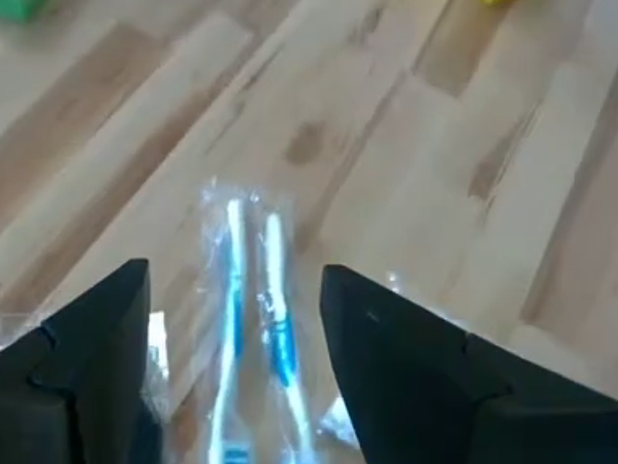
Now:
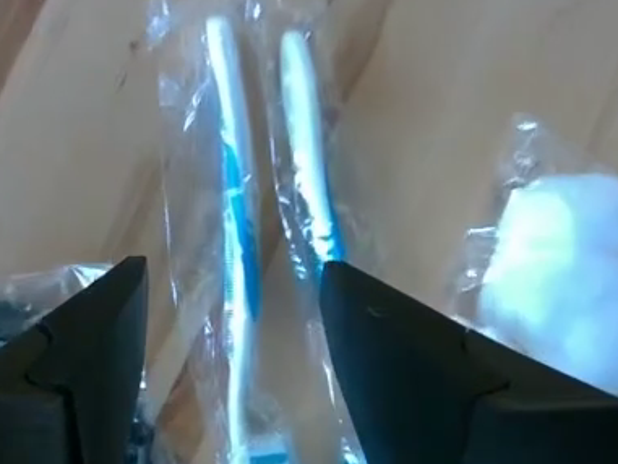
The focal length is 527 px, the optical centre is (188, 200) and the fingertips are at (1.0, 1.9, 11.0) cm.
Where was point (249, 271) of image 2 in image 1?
[237, 328]
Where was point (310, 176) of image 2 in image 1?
[276, 288]
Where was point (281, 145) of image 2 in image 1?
[262, 270]
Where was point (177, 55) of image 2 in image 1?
[212, 215]
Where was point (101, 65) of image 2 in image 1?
[171, 215]
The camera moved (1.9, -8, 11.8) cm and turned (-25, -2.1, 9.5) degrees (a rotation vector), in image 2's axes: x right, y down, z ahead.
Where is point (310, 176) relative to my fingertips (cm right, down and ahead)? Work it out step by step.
Same point in image 1: (276, 288)
Lens distortion: small
With the camera's turn undone = (276, 288) rotated by (25, 2.1, -9.5) degrees = (293, 36)
Parallax in y = 36 - 176 = -140 px
Pixels from centre = 36 - 200 = -164 px
Depth = (focal length · move down - pixels from centre · move ahead) / parallax = (527 · (-8) - (-164) · 11.8) / (-140) = (-4216 - (-1935.2)) / (-140) = -2280.8 / (-140) = 16.3 cm
Right of the camera = (x - centre x) · depth / focal length = (310 - 188) · 16.3 / 527 = 3.8 cm
Down from the camera = (y - centre y) · depth / focal length = (176 - 200) · 16.3 / 527 = -0.7 cm
Offset = (right, down, depth) - fingertips = (3.8, -0.7, 16.3) - (1.0, 1.9, 11.0) = (2.8, -2.6, 5.3) cm
Is that point where the fingertips would close? no
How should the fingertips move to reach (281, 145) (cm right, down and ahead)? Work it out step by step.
Same point in image 1: (262, 270)
Lens distortion: small
With the camera's turn undone = (262, 270) rotated by (25, 2.1, -9.5) degrees = (277, 19)
Parallax in y = 19 - 145 = -126 px
Pixels from centre = 19 - 200 = -181 px
Depth = (focal length · move down - pixels from centre · move ahead) / parallax = (527 · (-8) - (-181) · 11.8) / (-126) = (-4216 - (-2135.8)) / (-126) = -2080.2 / (-126) = 16.5 cm
Right of the camera = (x - centre x) · depth / focal length = (281 - 188) · 16.5 / 527 = 2.9 cm
Down from the camera = (y - centre y) · depth / focal length = (145 - 200) · 16.5 / 527 = -1.7 cm
Offset = (right, down, depth) - fingertips = (2.9, -1.7, 16.5) - (1.0, 1.9, 11.0) = (1.9, -3.6, 5.5) cm
Is that point where the fingertips would close? no
